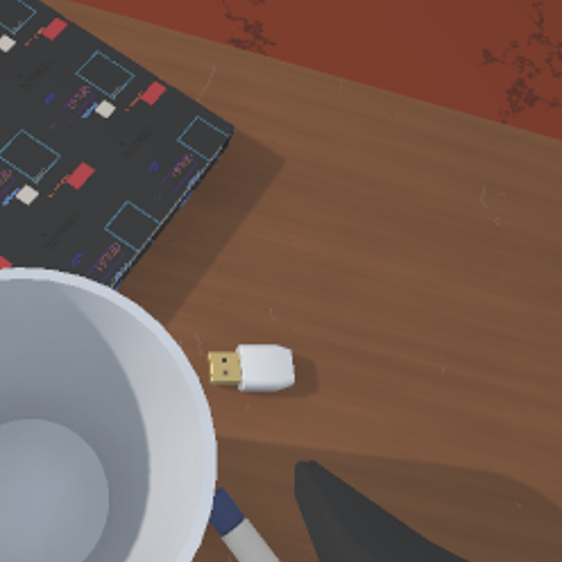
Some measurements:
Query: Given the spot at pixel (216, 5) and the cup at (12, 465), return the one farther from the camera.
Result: My answer is the spot at pixel (216, 5).
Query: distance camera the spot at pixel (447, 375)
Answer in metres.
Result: Close to 0.319 m.
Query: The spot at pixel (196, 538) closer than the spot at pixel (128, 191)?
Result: Yes
